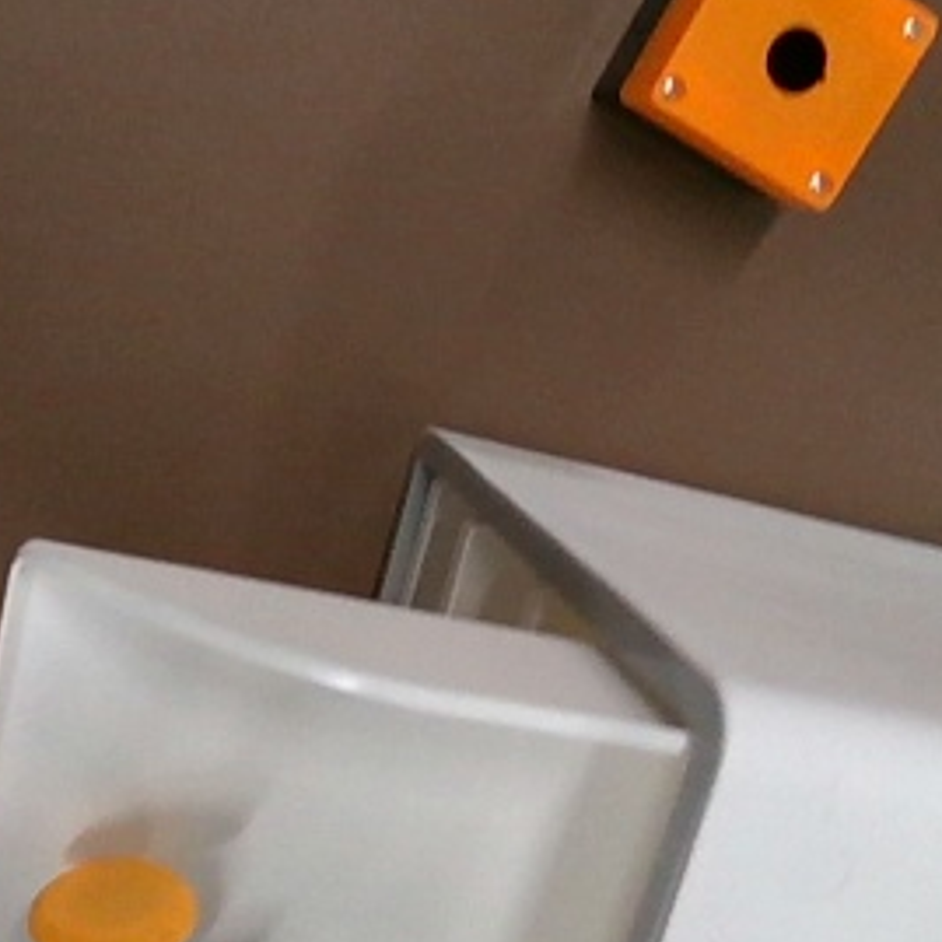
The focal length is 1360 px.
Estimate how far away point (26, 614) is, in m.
0.299
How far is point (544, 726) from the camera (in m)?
0.275
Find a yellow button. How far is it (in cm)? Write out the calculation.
Location: (110, 919)
Edge pixels: (29, 917), (194, 917)
Apparent size = 194 − 29 = 165 px
Physical size ≈ 3.8 cm
Depth = focal length × physical size / apparent size = 1360 × 3.8 / 165 = 31.3 cm
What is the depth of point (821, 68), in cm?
45.7
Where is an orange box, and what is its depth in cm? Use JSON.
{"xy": [779, 54], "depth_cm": 45.8}
